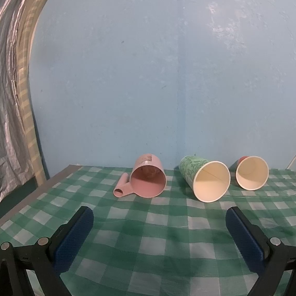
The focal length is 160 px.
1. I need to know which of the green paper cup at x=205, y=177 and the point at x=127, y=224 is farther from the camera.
The green paper cup at x=205, y=177
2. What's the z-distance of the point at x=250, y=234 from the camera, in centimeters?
6.2 centimetres
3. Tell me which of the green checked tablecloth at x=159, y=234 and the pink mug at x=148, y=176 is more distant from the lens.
The pink mug
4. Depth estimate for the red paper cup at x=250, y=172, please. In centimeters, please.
36.3 centimetres
